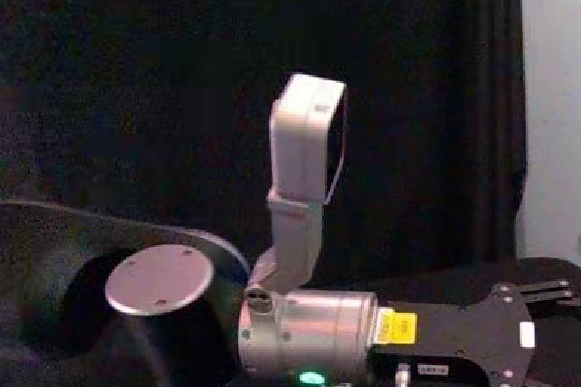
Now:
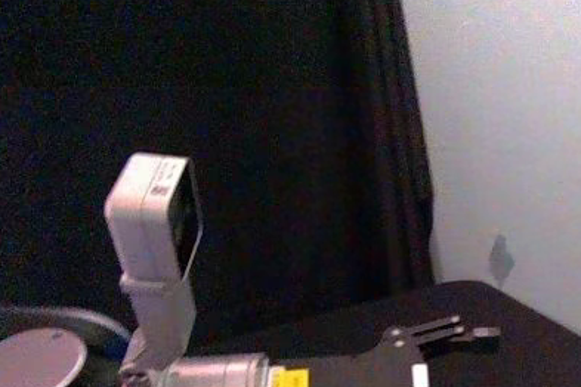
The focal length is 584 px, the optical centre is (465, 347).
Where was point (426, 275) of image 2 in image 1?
[509, 250]
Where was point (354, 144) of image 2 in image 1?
[454, 111]
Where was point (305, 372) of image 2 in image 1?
[413, 317]
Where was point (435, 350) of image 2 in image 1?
[541, 311]
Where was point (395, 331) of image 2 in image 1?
[504, 287]
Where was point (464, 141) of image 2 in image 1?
[569, 116]
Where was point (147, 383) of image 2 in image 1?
[268, 306]
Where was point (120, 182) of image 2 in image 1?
[285, 96]
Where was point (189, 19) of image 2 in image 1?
out of view
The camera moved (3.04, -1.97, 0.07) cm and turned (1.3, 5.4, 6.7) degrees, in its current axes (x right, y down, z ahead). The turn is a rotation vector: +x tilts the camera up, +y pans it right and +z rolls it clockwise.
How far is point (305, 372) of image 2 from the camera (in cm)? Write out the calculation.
In image 1: (413, 317)
Lens distortion: small
With the camera's turn undone = (413, 317) rotated by (-1.3, -5.4, -6.7) degrees = (355, 340)
Parallax in x = 355 - 305 = 50 px
Pixels from centre = 355 - 465 = -110 px
Depth = (focal length * move right - pixels from centre * move ahead) / parallax = (584 * 3.04 - (-110) * 0.07) / 50 = (1775.36 - (-7.7)) / 50 = 1783.06 / 50 = 35.7 cm
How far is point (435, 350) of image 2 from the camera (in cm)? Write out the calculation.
In image 1: (541, 311)
Lens distortion: small
With the camera's turn undone = (541, 311) rotated by (-1.3, -5.4, -6.7) degrees = (482, 319)
Parallax in x = 482 - 435 = 47 px
Pixels from centre = 482 - 465 = 17 px
Depth = (focal length * move right - pixels from centre * move ahead) / parallax = (584 * 3.04 - 17 * 0.07) / 47 = (1775.36 - 1.19) / 47 = 1774.17 / 47 = 37.7 cm
